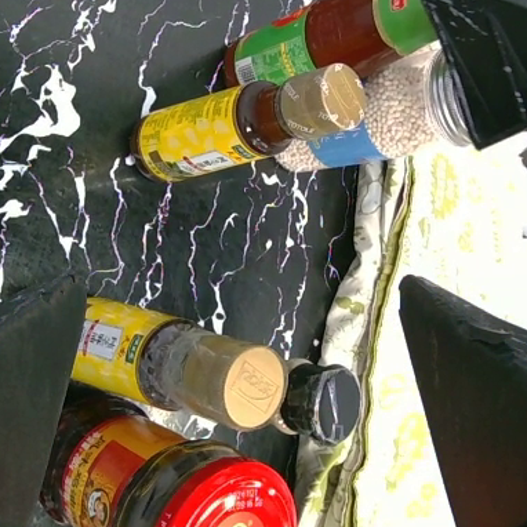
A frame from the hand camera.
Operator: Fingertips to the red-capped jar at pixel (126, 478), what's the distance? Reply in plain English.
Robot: 12.0 centimetres away.
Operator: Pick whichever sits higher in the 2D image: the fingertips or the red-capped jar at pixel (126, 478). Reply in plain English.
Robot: The fingertips are higher in the 2D image.
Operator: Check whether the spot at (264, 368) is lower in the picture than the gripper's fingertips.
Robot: Yes.
